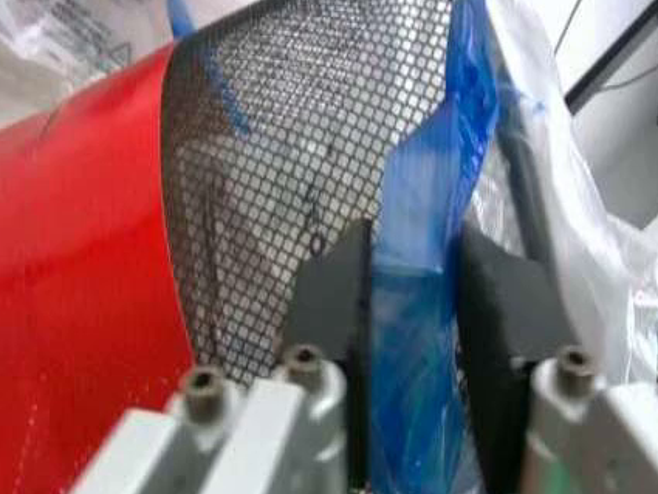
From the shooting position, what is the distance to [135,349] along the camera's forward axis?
0.174m

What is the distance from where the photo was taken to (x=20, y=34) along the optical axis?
0.385 metres

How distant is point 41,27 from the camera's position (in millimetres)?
394

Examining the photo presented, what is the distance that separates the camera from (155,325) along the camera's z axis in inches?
6.78

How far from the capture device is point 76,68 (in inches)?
16.65

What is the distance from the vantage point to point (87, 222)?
18.1cm

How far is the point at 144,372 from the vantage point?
173 millimetres

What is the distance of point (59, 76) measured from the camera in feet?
1.365

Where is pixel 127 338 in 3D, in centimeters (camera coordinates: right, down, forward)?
(-6.7, 2.3, 17.4)

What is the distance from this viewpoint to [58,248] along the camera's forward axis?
7.14 inches
